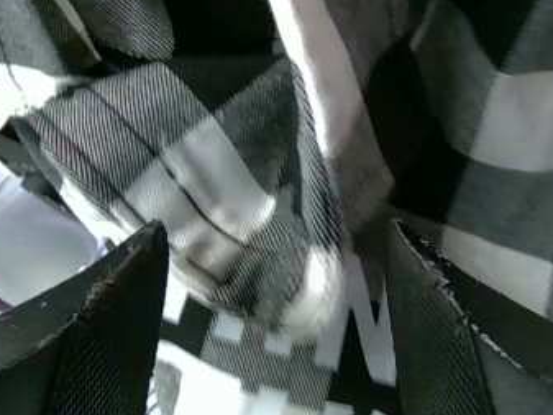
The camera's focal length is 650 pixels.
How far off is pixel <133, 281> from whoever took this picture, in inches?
Estimated at 4.6 inches.
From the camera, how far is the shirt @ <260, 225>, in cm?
Approximately 16.0 centimetres.
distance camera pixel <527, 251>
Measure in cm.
That's 15.9 centimetres.
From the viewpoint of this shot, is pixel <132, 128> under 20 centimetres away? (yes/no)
Yes
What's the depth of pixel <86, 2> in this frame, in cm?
It's 15.1 centimetres away.
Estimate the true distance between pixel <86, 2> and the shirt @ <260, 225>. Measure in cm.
About 6.8 centimetres apart.
